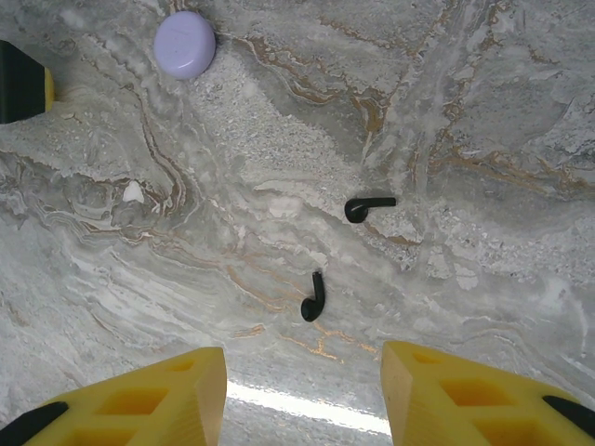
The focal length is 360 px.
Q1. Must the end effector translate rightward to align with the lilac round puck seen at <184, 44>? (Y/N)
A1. N

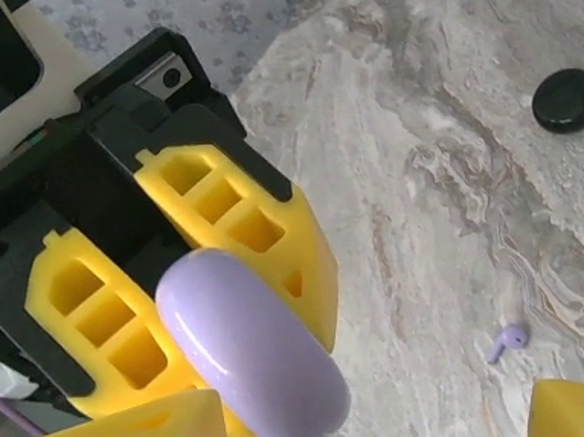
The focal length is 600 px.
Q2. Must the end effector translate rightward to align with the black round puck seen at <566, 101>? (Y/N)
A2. Y

